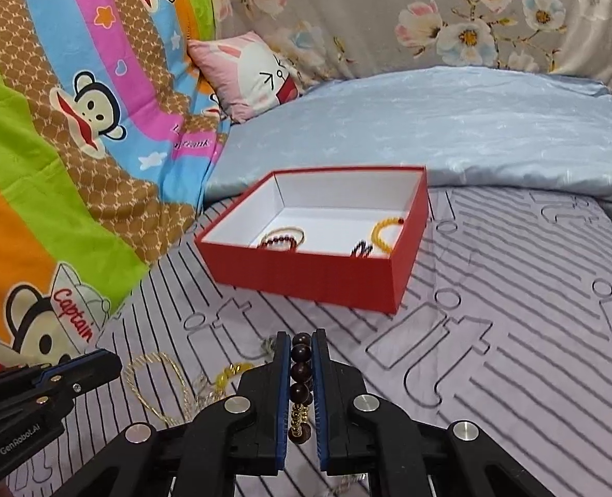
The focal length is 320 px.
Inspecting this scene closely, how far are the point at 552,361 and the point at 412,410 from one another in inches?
4.89

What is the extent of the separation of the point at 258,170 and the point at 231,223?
192 mm

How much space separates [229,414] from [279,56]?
129.4cm

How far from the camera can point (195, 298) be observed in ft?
1.21

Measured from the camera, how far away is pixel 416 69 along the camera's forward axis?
1.01 m

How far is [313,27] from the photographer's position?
0.99 m

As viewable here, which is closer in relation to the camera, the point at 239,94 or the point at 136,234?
the point at 136,234

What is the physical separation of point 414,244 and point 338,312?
106mm

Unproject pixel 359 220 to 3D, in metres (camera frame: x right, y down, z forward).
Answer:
(0.071, -0.037, 0.421)

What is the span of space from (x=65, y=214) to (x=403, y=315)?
0.48m

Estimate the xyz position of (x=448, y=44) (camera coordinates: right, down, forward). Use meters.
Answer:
(0.506, -0.733, 0.892)

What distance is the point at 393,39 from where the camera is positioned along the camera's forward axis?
95.0cm

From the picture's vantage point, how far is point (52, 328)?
311mm

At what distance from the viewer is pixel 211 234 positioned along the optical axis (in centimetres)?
38.0

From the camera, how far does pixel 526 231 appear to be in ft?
1.04

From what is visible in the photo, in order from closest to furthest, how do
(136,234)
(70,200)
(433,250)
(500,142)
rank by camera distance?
(433,250) < (70,200) < (500,142) < (136,234)

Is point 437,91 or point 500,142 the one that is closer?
point 500,142

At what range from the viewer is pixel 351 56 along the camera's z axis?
1.05 meters

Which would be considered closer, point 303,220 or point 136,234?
point 303,220

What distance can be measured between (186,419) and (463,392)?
0.756 ft

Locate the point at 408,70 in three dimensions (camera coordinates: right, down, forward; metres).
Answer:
(0.381, -0.670, 1.026)

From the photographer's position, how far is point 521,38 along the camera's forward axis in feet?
2.46

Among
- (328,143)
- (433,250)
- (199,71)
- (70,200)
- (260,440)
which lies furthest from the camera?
(199,71)
